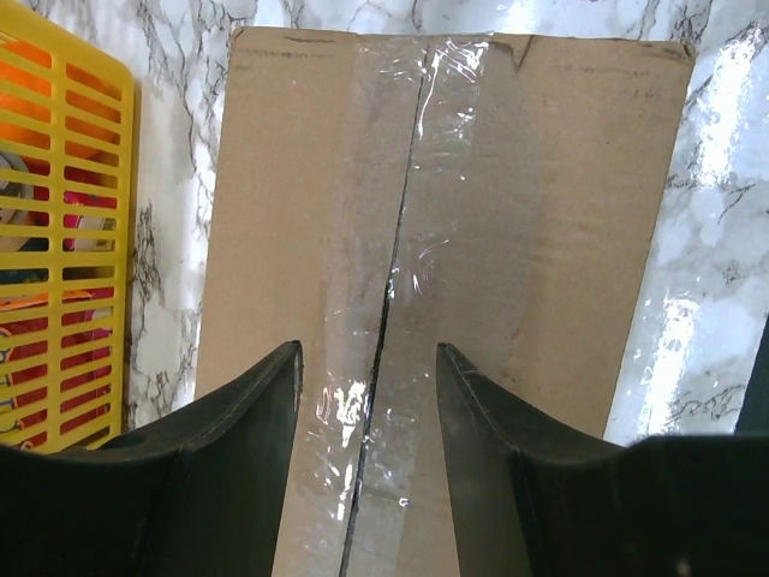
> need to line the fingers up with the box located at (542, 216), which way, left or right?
right
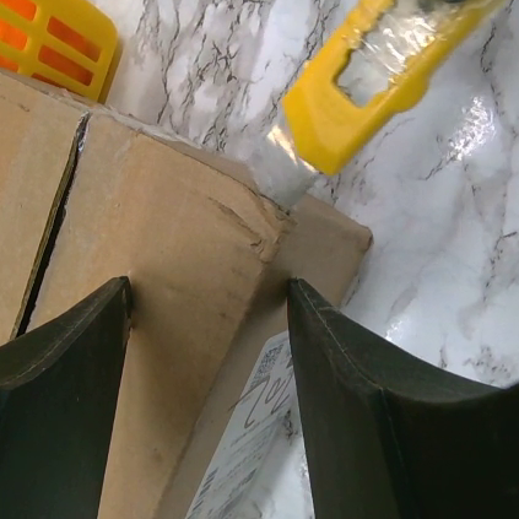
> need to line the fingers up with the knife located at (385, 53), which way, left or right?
right
